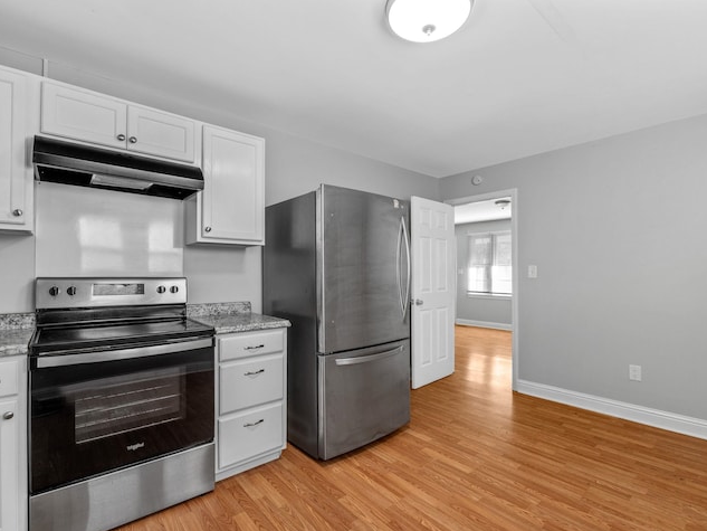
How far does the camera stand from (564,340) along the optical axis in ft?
11.1

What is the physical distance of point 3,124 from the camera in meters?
1.68

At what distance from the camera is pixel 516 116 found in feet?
9.11

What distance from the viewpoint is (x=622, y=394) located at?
9.95 feet

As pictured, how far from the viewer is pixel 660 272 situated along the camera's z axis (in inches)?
113

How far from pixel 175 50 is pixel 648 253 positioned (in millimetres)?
3768

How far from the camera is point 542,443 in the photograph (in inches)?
100

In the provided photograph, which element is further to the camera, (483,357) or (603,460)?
(483,357)

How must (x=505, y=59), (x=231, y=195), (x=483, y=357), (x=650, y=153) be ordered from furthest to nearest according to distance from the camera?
(x=483, y=357) → (x=650, y=153) → (x=231, y=195) → (x=505, y=59)

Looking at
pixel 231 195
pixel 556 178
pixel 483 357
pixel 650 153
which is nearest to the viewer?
pixel 231 195

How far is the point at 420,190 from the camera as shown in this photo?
4347 mm

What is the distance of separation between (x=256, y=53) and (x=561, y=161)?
2.98 meters

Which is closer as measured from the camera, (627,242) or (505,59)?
(505,59)

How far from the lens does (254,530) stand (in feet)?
5.47

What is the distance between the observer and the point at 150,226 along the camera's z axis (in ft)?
7.66

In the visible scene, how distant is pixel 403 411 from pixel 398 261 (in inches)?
46.3

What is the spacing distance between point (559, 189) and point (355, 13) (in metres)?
2.73

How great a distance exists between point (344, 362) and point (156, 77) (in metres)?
2.20

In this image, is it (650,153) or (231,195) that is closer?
(231,195)

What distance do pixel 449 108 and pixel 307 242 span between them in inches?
58.8

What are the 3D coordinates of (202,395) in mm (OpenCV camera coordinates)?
(-831, 714, 1913)

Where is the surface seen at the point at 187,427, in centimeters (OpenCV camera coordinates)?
(-90, 87, 187)

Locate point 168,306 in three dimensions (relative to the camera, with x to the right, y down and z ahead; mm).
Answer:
(-1234, 276, 2311)
